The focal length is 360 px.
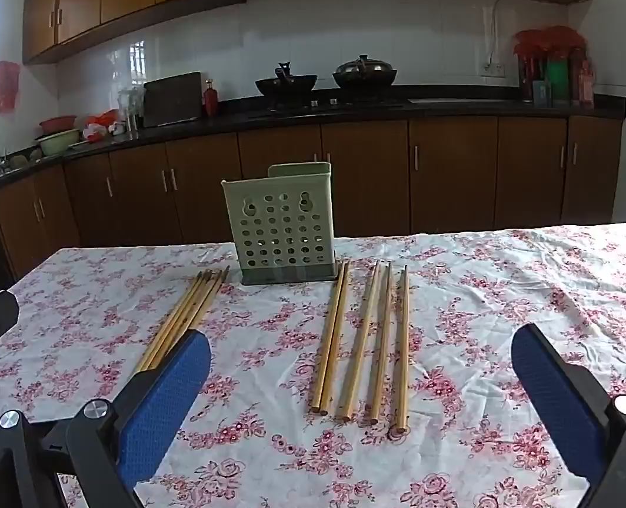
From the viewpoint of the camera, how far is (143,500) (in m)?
0.204

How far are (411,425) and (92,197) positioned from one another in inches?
82.33

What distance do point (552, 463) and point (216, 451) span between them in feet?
0.838

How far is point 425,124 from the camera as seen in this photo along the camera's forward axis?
1.451 metres

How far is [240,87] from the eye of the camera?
2.006m

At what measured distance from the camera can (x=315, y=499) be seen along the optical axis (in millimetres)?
208

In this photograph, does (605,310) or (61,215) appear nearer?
(605,310)

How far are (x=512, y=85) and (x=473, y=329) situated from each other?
208.8 centimetres

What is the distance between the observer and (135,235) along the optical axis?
1.856 meters

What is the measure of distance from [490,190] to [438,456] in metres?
1.572

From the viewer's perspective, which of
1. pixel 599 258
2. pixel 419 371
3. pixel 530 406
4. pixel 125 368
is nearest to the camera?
pixel 530 406

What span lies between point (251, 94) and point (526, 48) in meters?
1.665

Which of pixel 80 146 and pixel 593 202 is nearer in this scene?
pixel 593 202

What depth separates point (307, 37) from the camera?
184.3cm

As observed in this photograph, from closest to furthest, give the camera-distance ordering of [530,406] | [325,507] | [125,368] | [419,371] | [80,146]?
1. [325,507]
2. [530,406]
3. [419,371]
4. [125,368]
5. [80,146]

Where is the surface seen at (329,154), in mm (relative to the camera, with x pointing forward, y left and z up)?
(1558, -67, 438)

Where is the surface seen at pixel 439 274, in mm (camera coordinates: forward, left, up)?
(462, -168, -29)

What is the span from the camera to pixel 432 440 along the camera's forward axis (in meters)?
0.240

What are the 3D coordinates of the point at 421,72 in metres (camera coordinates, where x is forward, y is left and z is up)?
(1.848, -0.609, 1.055)

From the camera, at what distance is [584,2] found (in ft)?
4.208

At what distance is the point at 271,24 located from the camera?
182.7cm

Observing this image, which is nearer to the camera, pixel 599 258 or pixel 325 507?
pixel 325 507

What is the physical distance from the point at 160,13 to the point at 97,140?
2.967 ft
